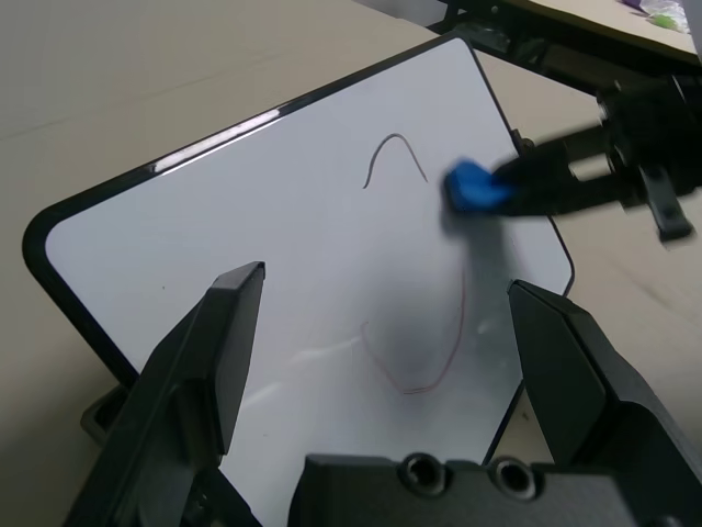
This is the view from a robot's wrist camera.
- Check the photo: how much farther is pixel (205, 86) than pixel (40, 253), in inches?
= 10.0
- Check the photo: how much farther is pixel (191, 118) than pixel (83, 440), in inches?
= 5.8
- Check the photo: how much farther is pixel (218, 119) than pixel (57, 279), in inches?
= 9.2
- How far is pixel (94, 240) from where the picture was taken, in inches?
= 4.6
